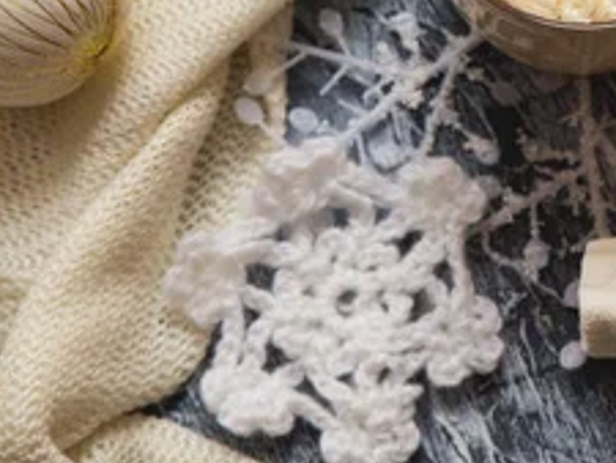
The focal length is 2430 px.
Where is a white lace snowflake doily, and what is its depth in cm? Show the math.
Position in the image: (340, 302)
Endpoints: (239, 434), (447, 160)
Span in the image = sqrt((447 - 239)^2 + (434 - 160)^2) = 344 px
Real span: about 9.6 cm
Depth = focal length * real span / span in the image = 2430 * 9.6 / 344 = 67.8 cm
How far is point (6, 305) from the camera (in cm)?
68.1
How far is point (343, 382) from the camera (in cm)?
67.9
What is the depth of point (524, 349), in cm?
68.1
